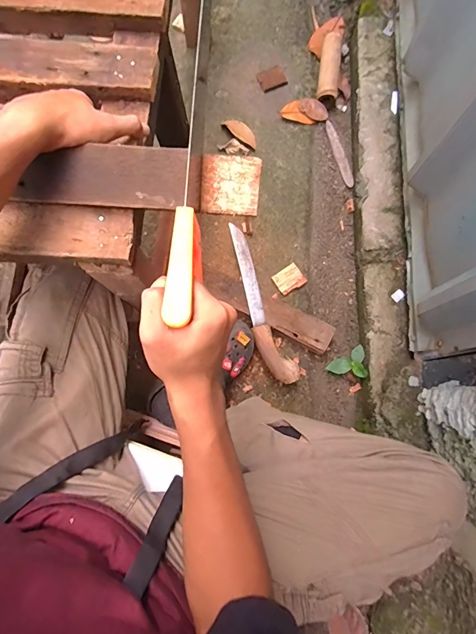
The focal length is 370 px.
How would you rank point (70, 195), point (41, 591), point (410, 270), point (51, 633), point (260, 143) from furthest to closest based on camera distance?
1. point (260, 143)
2. point (410, 270)
3. point (70, 195)
4. point (41, 591)
5. point (51, 633)

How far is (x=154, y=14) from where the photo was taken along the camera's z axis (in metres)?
0.466

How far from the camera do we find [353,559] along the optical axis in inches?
17.15

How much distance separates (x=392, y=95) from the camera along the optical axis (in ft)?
2.858

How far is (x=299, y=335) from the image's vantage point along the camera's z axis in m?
0.781

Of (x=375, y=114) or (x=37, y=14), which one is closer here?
(x=37, y=14)

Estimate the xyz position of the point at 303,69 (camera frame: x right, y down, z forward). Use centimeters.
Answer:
(16.7, -63.2, 95.7)

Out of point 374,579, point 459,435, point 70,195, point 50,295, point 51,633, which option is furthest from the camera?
point 459,435

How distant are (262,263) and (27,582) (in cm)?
68.4

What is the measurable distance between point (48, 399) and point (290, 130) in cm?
80.7

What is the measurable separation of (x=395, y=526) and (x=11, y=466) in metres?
0.455

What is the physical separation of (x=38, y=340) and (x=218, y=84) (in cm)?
80.9

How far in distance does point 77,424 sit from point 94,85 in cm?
40.6

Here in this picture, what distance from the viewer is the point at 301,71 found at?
95.6 cm

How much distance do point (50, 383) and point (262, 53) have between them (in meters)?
0.969

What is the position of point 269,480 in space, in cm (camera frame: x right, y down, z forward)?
(4.2, 21.8, 50.0)

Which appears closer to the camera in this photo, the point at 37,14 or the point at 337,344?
the point at 37,14

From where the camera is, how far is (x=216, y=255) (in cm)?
84.7

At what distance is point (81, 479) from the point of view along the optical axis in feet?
1.478

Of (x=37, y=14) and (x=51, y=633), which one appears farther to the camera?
(x=37, y=14)

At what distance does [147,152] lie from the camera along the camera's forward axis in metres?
0.372

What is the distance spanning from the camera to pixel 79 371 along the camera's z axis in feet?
1.591

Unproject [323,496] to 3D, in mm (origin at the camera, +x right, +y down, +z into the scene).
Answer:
(108, 227, 474)
